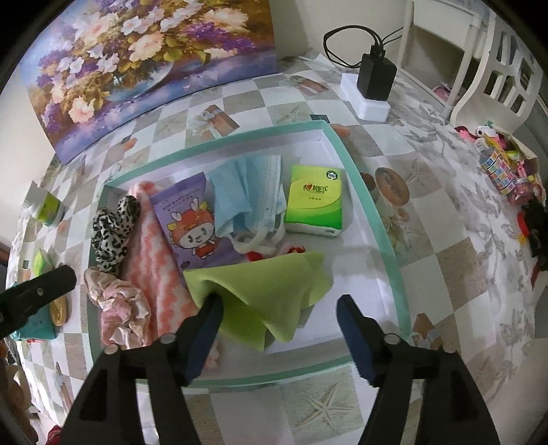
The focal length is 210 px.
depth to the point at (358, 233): 18.8 cm
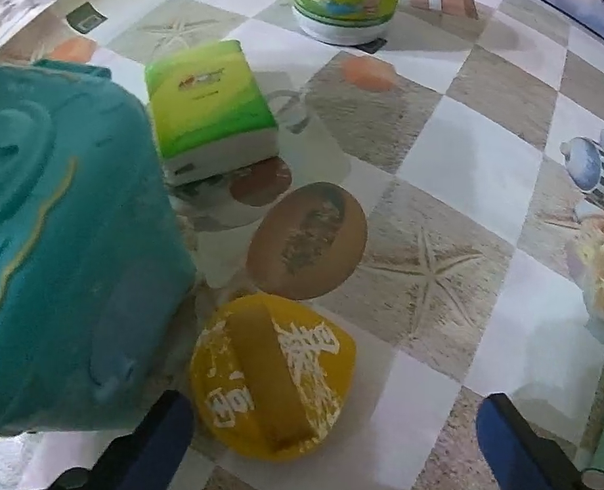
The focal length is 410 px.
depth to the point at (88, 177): 6.4 cm
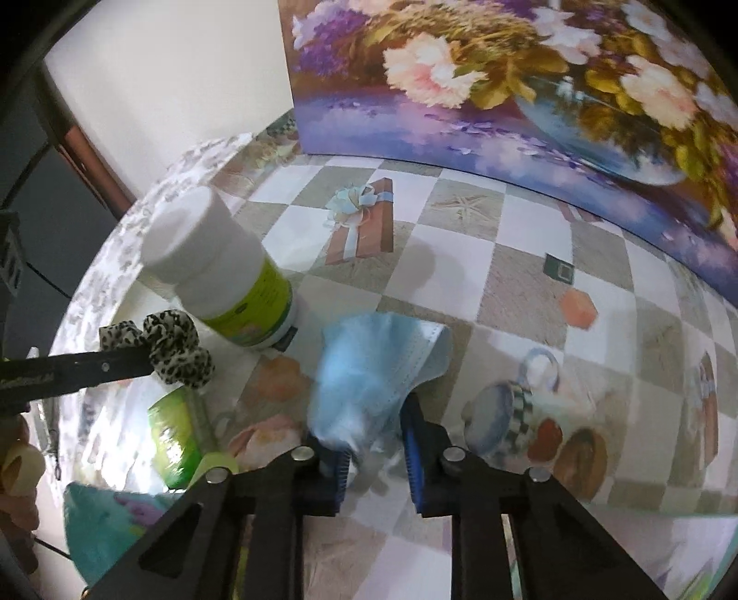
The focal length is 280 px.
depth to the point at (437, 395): 15.6 cm
